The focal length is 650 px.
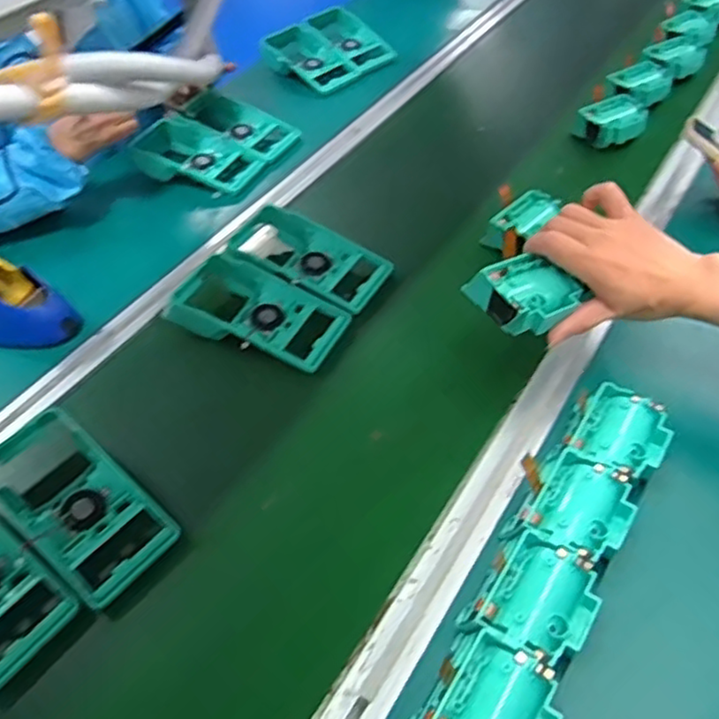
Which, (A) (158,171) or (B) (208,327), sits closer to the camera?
(B) (208,327)

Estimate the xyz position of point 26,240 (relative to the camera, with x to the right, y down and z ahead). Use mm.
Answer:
(-448, -163, 924)

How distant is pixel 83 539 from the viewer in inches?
22.14

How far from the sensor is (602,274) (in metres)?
0.500

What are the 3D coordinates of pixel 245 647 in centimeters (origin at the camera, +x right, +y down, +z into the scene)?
(-9.1, 23.3, 55.4)

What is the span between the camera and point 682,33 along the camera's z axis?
37.91 inches

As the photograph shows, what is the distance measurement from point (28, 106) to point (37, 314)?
642mm

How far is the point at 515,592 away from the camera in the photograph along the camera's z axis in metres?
0.430

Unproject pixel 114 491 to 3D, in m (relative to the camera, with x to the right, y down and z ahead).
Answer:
(-0.205, 0.111, 0.579)

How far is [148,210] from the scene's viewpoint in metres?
0.973

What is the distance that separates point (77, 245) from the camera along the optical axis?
95.5 cm

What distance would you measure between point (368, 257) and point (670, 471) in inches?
15.34

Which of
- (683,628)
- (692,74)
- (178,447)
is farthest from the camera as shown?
(692,74)

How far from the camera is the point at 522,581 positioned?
0.434m

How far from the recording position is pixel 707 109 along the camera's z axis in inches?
35.80

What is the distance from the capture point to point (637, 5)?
4.875 ft

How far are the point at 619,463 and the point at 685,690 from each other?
15.0 cm

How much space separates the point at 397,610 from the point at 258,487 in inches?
6.91

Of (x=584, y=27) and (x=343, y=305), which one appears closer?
(x=343, y=305)

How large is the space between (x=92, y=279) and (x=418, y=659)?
745 mm

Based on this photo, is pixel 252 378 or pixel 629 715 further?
pixel 252 378

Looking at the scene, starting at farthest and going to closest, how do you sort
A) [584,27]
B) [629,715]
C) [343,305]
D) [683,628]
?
[584,27] > [343,305] > [683,628] > [629,715]

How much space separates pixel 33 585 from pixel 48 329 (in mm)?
289
